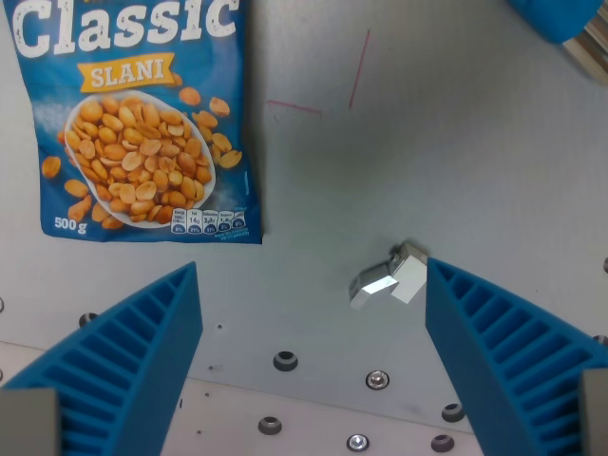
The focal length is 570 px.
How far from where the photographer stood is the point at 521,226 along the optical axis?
0.38 m

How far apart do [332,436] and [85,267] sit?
0.22 meters

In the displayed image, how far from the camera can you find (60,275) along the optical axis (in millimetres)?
395

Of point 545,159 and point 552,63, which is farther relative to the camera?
point 545,159

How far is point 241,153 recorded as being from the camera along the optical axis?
0.32m

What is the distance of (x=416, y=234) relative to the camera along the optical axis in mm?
379

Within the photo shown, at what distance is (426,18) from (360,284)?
0.544ft

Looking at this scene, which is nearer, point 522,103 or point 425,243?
point 522,103

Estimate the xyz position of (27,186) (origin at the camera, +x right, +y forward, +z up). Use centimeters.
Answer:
(-17.9, 37.0, 3.0)

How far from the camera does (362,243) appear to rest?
15.00 inches

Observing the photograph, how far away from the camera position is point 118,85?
0.31 m

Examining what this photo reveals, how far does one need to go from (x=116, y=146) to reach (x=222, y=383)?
192mm

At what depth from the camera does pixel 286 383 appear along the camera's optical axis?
423 mm

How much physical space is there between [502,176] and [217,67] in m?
0.19

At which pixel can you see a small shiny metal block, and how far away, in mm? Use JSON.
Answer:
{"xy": [388, 277], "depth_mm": 368}

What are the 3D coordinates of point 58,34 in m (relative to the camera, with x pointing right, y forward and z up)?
(-0.130, 0.303, 0.105)

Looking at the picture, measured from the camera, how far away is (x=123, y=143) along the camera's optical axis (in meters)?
0.33

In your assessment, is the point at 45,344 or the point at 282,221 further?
the point at 45,344
